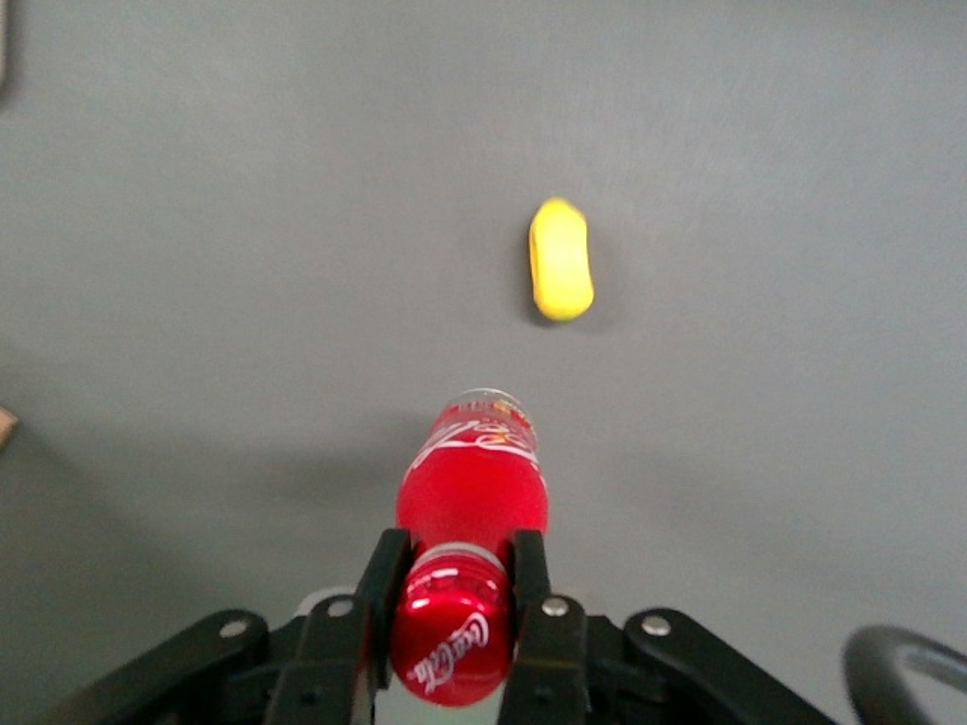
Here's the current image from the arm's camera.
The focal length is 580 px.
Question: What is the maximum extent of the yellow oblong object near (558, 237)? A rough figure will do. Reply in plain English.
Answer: Estimated 9 centimetres.

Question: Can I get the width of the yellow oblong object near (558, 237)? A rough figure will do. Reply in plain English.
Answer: I'd estimate 4 centimetres.

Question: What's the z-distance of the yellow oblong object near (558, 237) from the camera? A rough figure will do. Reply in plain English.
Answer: I'd estimate 41 centimetres.

